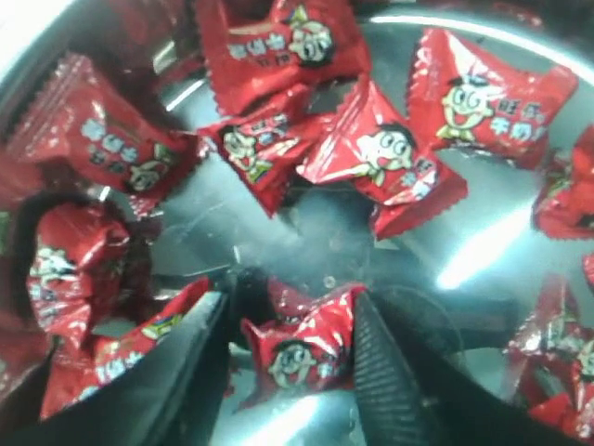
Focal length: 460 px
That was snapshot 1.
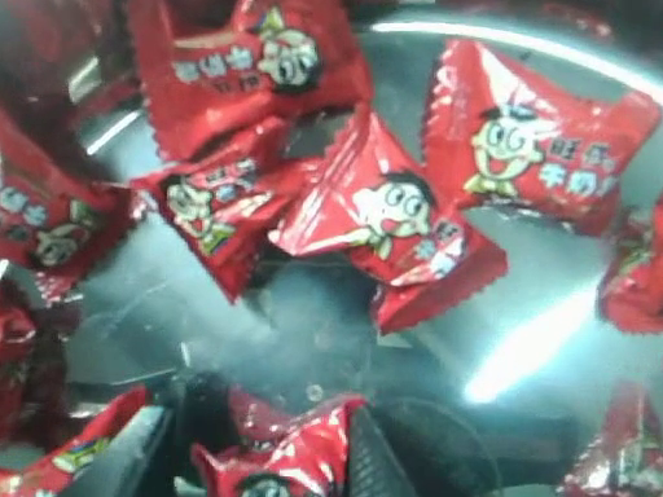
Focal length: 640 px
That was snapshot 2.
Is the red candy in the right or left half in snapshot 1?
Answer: right
